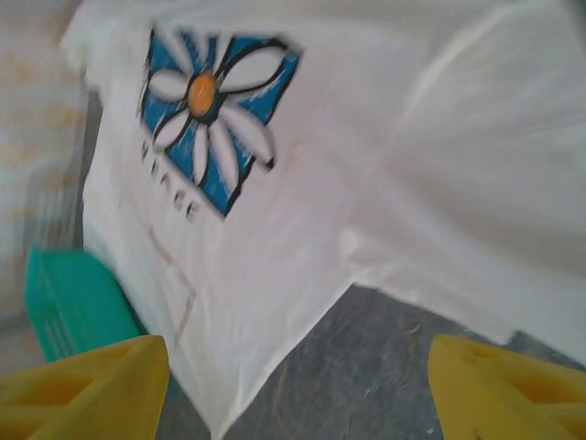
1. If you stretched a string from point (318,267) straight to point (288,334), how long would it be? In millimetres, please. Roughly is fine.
Roughly 91 mm.
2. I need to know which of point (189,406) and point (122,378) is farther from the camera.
Point (189,406).
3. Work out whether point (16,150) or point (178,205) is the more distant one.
Point (16,150).
